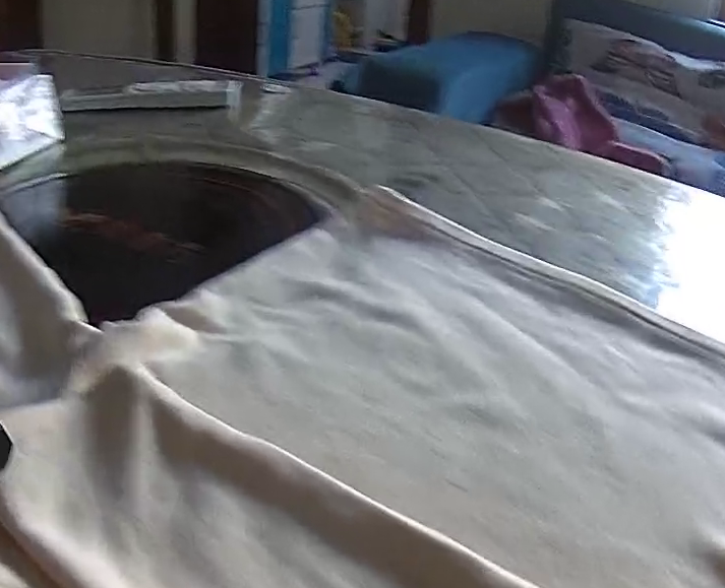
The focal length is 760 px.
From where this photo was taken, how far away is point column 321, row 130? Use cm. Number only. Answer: 58.7
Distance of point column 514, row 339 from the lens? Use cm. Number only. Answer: 32.1
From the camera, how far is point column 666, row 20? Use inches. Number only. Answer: 67.0
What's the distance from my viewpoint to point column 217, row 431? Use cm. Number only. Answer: 24.0
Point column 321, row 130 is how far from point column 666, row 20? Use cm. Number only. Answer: 147.8
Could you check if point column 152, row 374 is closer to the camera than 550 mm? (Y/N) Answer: Y
